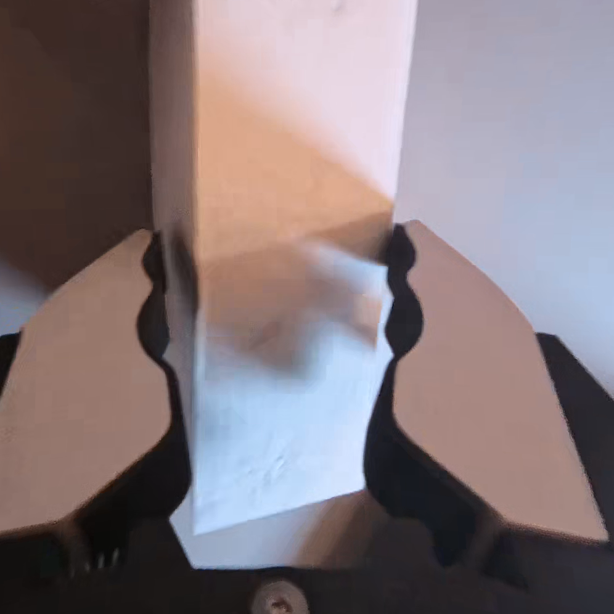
**Question:** Find the real distance, not the image one, between the box at (297, 88) and the spot at (27, 150). I need it in centimetres.
**Answer:** approx. 12.9 cm

**Question:** Between the spot at (509, 365) and the spot at (27, 150), how much farther out is the latter, in centimetres?
**Answer:** approx. 9.4 cm

**Question:** Is it the case that the spot at (218, 18) lies farther from the camera than the spot at (245, 370)?
**Answer:** nope

